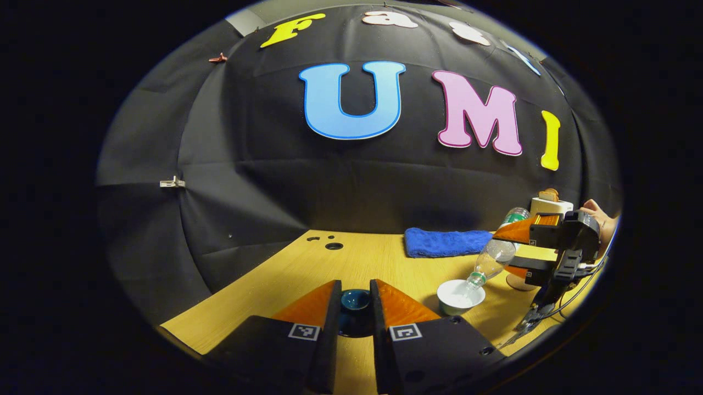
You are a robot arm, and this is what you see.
the surface at x=423, y=197 distance from lens = 507 mm.
range to the lid at x=355, y=300 = 116 mm.
the surface at x=423, y=265 distance from viewpoint = 382 mm.
